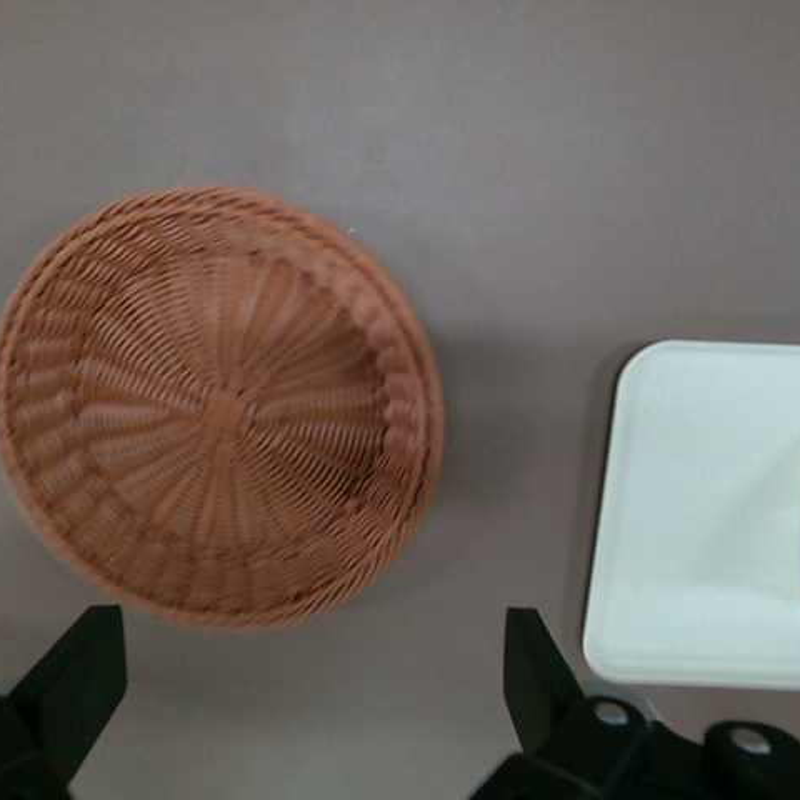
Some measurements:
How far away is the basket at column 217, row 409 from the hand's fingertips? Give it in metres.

0.310 m

